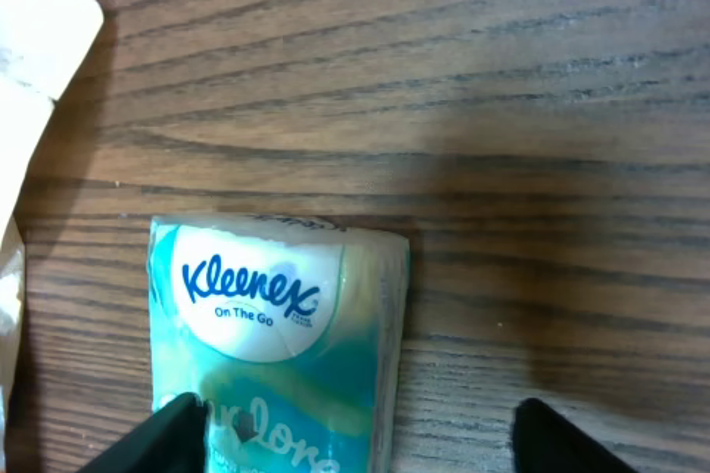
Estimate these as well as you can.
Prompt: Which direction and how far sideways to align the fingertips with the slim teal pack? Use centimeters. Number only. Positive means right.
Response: -1.7

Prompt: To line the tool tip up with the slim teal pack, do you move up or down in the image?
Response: up

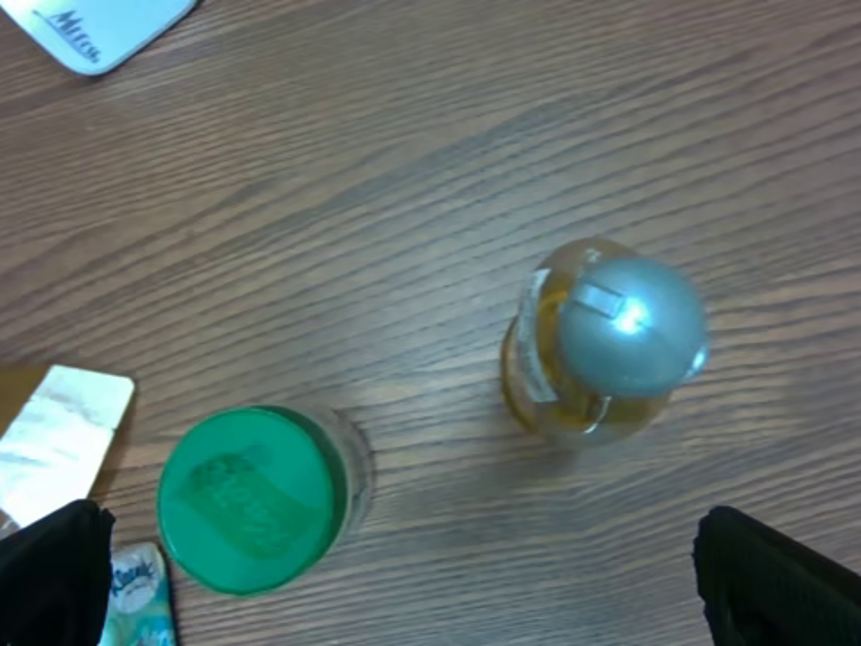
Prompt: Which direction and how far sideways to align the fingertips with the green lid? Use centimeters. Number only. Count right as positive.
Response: -5.8

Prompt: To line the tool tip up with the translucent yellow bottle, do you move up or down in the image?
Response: up

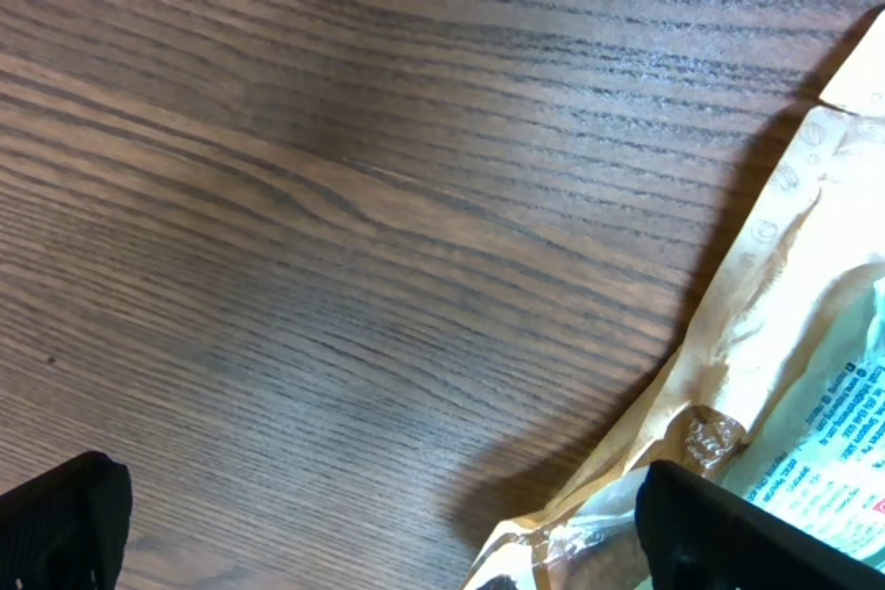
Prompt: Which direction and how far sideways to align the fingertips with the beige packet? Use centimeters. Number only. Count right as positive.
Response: 10.8

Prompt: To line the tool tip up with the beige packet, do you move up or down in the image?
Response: up

